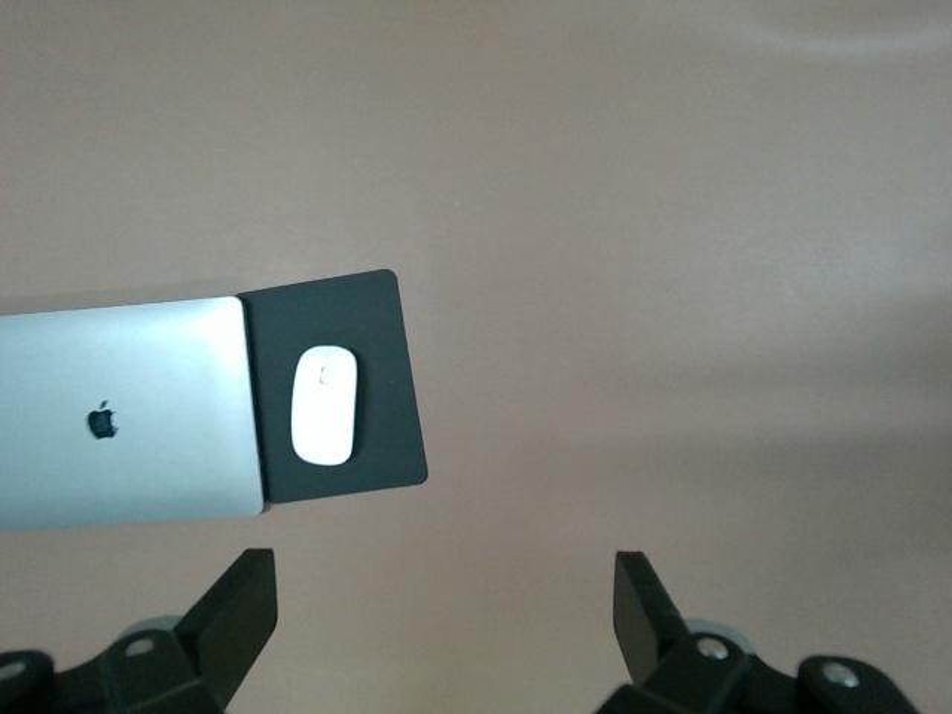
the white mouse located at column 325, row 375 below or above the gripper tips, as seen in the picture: Above
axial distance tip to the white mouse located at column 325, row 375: 37.7 cm
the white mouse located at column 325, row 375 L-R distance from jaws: Left: 13.6 cm
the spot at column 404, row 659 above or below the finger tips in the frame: Below
